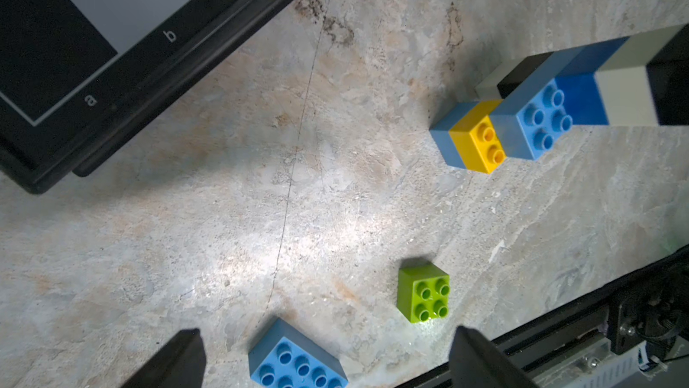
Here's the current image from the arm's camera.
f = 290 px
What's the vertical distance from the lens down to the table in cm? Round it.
18

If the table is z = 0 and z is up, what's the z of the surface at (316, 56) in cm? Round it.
0

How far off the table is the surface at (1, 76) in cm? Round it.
4

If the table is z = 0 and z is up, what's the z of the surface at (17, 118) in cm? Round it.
4

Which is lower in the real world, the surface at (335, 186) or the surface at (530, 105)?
surface at (335, 186)

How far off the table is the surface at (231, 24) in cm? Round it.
4

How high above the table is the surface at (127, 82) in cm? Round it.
4

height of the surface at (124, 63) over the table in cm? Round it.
4

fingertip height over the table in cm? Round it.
10

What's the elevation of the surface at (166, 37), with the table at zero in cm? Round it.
4

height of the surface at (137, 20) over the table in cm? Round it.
4

